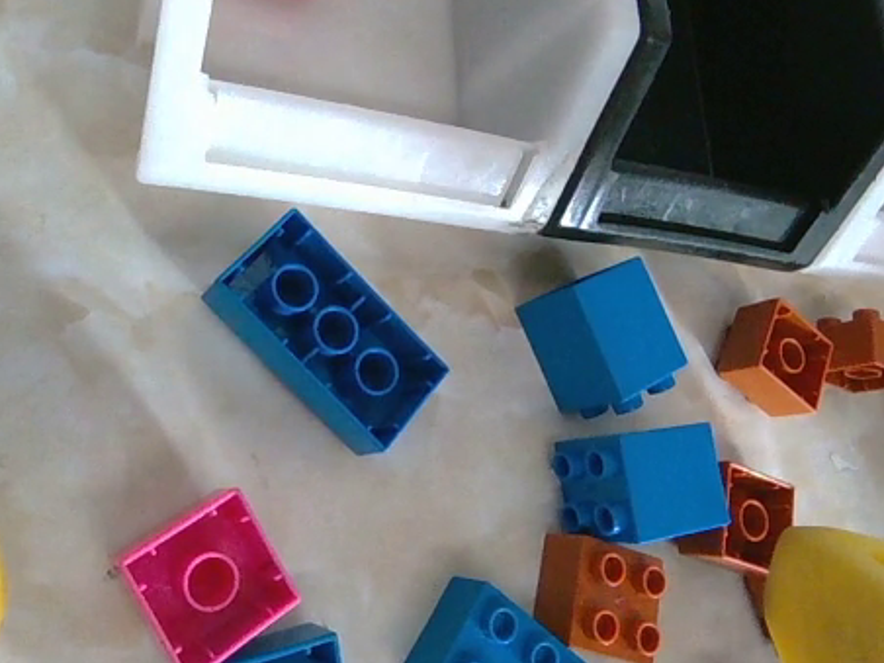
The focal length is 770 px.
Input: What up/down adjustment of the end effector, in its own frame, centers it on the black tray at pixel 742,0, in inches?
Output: Up by 1.5 inches.
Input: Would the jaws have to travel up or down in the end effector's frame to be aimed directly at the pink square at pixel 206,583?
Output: Down.
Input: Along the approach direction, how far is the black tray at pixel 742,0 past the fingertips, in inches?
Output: Approx. 10.3 inches.
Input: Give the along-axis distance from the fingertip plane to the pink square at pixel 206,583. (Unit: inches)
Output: Approx. 2.4 inches.
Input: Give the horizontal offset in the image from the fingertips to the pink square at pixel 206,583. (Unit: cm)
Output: Left by 4.2 centimeters.
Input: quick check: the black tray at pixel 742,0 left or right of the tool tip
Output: Right.
